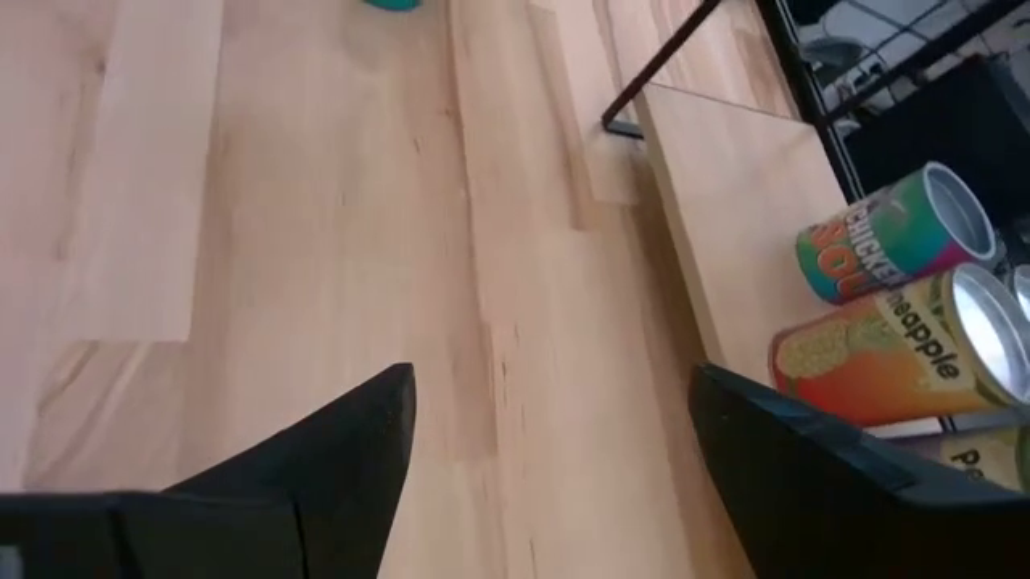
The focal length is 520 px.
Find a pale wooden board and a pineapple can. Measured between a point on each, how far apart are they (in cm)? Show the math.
Pale wooden board: pixel (137, 219), depth: about 23.4 cm
Pineapple can: pixel (910, 356), depth: about 24.5 cm
Offset in the image plane: about 36.4 cm
Depth offset = 24.5 - 23.4 = 1.1 cm
Distance = sqrt(offset in the image plane^2 + depth offset^2) = sqrt(36.4^2 + 1.1^2) = 36.4 cm
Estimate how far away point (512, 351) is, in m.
0.292
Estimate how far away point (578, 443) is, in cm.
28.9
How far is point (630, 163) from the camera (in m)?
0.396
